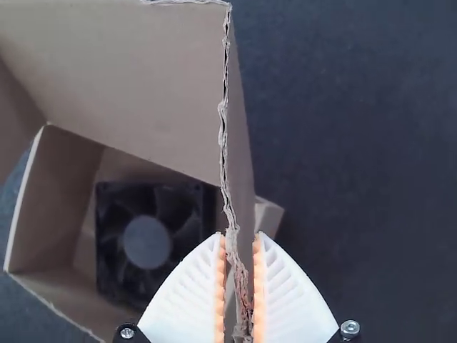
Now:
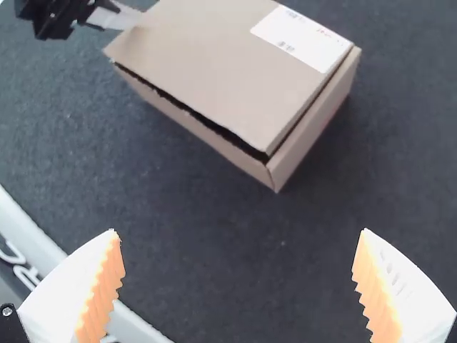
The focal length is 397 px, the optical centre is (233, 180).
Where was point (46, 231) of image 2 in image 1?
out of view
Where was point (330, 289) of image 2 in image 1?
out of view
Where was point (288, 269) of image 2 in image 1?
out of view
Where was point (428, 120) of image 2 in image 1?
[410, 223]
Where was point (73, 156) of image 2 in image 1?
[30, 315]
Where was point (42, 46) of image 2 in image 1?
out of view
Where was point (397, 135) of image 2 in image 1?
[367, 257]
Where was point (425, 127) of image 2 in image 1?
[405, 235]
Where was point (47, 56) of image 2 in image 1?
out of view
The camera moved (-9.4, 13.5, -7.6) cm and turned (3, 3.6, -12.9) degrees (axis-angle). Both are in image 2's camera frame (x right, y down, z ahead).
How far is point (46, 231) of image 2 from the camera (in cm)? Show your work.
In image 1: out of view, so can't triangulate
Depth by eye ≈ 38.9 cm
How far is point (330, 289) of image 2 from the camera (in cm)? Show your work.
In image 1: out of view, so can't triangulate
Depth by eye ≈ 33.3 cm
